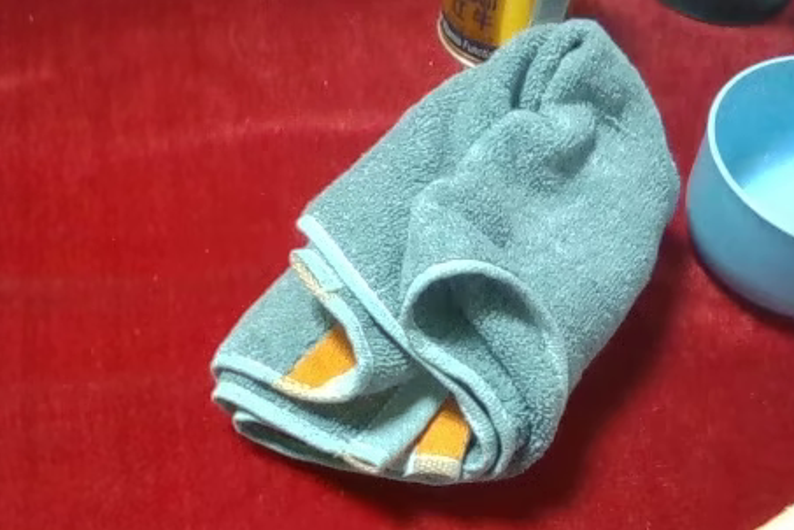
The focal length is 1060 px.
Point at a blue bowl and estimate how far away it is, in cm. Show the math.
Pixel: (780, 200)
Endpoints: (781, 58), (781, 313)
Apparent size = 313 − 58 = 255 px
Physical size ≈ 11.3 cm
Distance from the camera = focal length × physical size ÷ apparent size = 1060 × 11.3 ÷ 255 = 47.0 cm
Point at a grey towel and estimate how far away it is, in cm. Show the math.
Pixel: (477, 255)
Endpoints: (339, 179), (604, 343)
Apparent size = √((604 − 339)² + (343 − 179)²) = 312 px
Physical size ≈ 11.4 cm
Distance from the camera = focal length × physical size ÷ apparent size = 1060 × 11.4 ÷ 312 = 38.7 cm
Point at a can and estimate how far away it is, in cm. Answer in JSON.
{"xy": [484, 16], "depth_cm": 50.9}
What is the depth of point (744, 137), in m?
0.48
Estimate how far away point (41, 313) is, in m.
0.44
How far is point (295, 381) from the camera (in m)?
0.38
